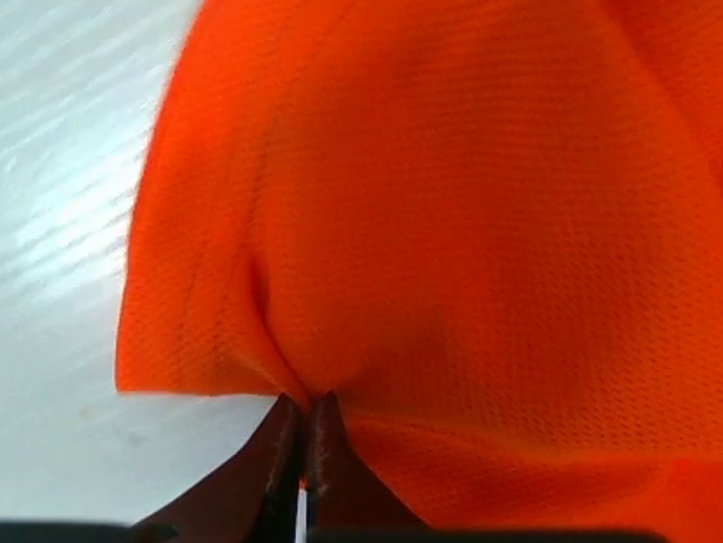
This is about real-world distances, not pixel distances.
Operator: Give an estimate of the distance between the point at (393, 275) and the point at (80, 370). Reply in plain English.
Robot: The estimated distance from the point at (80, 370) to the point at (393, 275) is 72 mm.
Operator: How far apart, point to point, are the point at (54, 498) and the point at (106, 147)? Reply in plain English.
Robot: The point at (106, 147) lies at a distance from the point at (54, 498) of about 85 mm.
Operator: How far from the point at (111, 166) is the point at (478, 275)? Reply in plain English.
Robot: Taking depth into account, the point at (478, 275) and the point at (111, 166) are 73 mm apart.
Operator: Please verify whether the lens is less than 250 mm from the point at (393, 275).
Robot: Yes
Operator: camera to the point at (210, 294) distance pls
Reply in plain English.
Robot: The camera depth at the point at (210, 294) is 132 mm.
